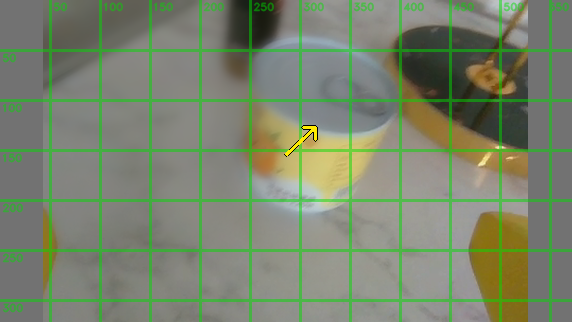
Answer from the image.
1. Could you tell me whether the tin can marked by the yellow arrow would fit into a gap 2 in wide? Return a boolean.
false
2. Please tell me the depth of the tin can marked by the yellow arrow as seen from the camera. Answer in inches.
Roughly 7.3 in.
